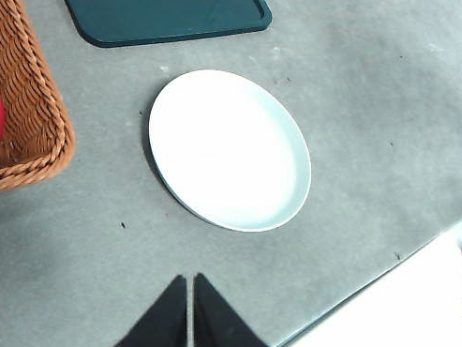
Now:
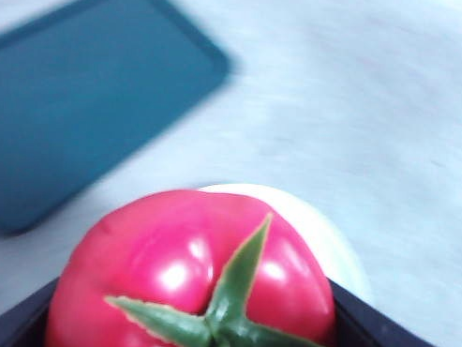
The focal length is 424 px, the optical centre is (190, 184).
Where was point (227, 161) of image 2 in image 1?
[246, 73]
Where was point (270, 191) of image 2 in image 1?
[270, 97]
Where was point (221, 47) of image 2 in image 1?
[267, 6]
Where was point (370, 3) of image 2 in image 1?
[382, 29]
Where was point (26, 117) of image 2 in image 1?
out of view
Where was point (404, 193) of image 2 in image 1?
[360, 148]
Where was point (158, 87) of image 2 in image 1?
[216, 10]
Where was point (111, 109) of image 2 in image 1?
[180, 7]
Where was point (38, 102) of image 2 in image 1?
out of view
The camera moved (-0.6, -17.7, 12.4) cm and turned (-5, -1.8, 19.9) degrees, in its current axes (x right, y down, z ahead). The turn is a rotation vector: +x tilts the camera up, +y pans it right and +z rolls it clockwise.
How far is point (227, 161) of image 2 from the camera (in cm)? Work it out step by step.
Match in image 1: (246, 73)
Lens distortion: small
Corrected for the turn = (246, 73) rotated by (5, 1.8, -19.9) degrees = (212, 17)
Parallax in y = 17 - 161 = -144 px
Pixels from centre = 17 - 184 = -167 px
Depth = (focal length × move down - pixels from centre × move ahead) / parallax = (424 × (-17.7) - (-167) × 12.4) / (-144) = (-7504.8 - (-2070.8)) / (-144) = -5434 / (-144) = 37.7 cm
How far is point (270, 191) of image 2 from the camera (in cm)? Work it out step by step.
Match in image 1: (270, 97)
Lens distortion: small
Corrected for the turn = (270, 97) rotated by (5, 1.8, -19.9) degrees = (244, 32)
Parallax in y = 32 - 191 = -159 px
Pixels from centre = 32 - 184 = -152 px
Depth = (focal length × move down - pixels from centre × move ahead) / parallax = (424 × (-17.7) - (-152) × 12.4) / (-159) = (-7504.8 - (-1884.8)) / (-159) = -5620 / (-159) = 35.3 cm
